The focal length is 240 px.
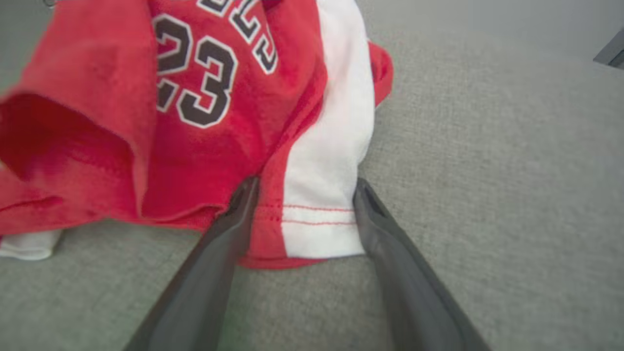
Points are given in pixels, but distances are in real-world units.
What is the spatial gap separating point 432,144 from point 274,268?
0.096 metres

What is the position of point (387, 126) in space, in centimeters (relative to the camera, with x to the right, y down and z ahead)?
(4.2, -2.4, 13.1)

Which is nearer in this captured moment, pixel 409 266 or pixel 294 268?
pixel 409 266

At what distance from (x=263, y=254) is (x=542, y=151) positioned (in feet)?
0.469

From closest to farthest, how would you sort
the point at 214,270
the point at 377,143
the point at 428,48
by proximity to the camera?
the point at 214,270 → the point at 377,143 → the point at 428,48

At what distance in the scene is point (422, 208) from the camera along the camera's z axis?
0.330ft

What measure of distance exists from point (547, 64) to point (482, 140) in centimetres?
12.4

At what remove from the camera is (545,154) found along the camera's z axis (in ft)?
0.376

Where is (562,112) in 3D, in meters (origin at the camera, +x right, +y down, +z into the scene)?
(0.149, -0.034, 0.134)

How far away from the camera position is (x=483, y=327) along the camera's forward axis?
75 mm

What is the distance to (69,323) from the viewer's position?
0.081 m

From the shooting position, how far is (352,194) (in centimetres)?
9.9

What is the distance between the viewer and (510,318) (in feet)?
0.250

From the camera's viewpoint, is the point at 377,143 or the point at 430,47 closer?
the point at 377,143

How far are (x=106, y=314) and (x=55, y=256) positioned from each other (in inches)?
1.62

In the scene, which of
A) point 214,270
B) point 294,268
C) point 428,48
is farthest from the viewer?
point 428,48

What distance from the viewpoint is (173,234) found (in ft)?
0.324

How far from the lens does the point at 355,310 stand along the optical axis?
8.0cm

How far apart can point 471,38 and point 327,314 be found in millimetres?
240

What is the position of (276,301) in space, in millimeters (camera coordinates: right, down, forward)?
(-12, 46, 83)

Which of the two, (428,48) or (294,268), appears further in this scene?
(428,48)

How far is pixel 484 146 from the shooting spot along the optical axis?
11.9 cm

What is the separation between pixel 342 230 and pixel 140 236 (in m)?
0.084
